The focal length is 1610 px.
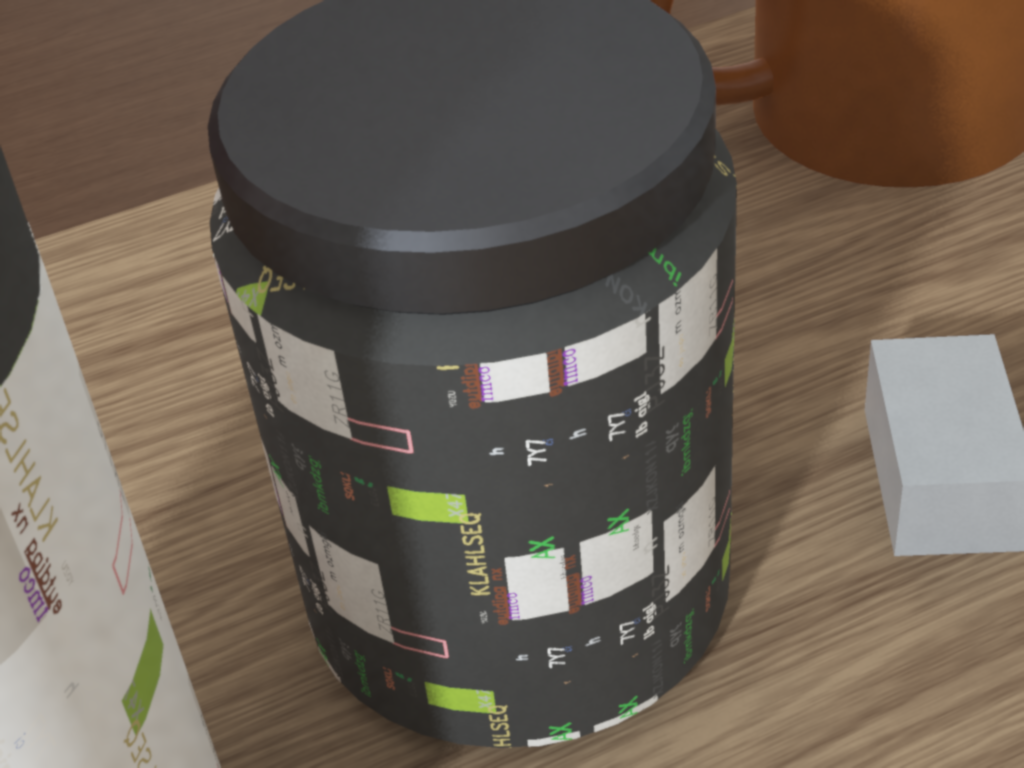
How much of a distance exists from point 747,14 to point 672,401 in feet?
0.874

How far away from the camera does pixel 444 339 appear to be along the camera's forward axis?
232 millimetres

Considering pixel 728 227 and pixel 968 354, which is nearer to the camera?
pixel 728 227

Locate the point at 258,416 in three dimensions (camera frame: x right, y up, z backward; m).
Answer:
(-0.043, -0.005, -0.272)

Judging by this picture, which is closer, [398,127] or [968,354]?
[398,127]

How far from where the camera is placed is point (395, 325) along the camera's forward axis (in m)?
0.233

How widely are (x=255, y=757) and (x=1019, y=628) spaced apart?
0.149 meters

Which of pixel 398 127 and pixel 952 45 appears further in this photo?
pixel 952 45

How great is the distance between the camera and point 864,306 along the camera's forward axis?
38.6cm

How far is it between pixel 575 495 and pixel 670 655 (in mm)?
56

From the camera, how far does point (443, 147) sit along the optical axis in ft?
0.777

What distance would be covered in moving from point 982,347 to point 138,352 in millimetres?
198

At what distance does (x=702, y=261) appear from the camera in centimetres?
24.4

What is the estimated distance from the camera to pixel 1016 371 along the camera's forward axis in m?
0.366

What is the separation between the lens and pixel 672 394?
252 millimetres

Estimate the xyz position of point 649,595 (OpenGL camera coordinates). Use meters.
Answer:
(0.024, -0.037, -0.279)

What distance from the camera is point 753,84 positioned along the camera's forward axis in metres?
0.424
